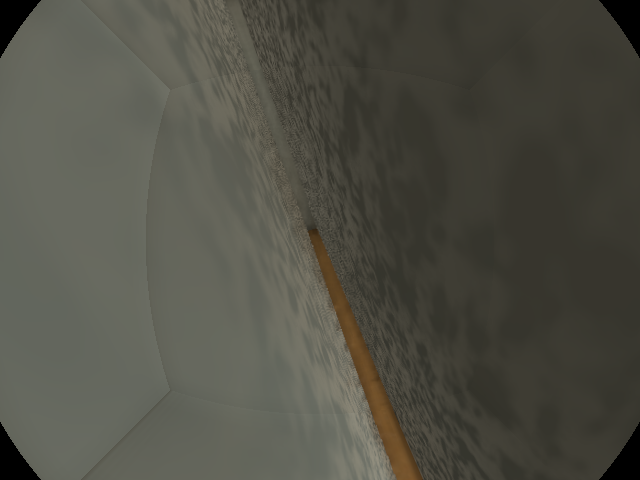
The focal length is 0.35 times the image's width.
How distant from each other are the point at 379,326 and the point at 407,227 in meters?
0.364

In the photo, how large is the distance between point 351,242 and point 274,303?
1.148 feet

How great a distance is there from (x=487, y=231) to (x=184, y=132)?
124mm

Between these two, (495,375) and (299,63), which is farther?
(299,63)

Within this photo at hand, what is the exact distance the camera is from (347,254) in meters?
0.581

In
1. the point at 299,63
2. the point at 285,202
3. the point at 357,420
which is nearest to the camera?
the point at 357,420

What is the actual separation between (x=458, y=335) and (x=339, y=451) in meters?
0.108

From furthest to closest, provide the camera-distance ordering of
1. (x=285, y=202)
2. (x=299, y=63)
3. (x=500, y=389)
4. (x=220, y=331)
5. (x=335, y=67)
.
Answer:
1. (x=285, y=202)
2. (x=299, y=63)
3. (x=335, y=67)
4. (x=500, y=389)
5. (x=220, y=331)

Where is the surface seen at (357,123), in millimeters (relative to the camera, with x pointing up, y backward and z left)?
(101, -172, -33)

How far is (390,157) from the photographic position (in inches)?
5.60

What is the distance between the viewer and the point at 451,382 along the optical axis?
0.470 ft

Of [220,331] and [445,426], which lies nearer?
[220,331]

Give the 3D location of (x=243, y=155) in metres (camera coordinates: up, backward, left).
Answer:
(0.068, -0.163, 0.062)

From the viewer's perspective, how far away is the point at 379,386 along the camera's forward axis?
900 millimetres

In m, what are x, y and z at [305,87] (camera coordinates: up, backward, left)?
(0.245, -0.297, 0.023)

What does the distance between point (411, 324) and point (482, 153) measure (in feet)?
0.684

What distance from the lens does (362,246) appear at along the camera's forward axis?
353 mm

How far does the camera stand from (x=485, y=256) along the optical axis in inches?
3.17

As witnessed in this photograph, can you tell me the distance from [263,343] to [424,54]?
0.436 ft

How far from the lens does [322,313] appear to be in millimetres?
372

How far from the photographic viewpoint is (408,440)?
559mm

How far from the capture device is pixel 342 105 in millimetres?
186

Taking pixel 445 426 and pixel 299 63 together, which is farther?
pixel 299 63
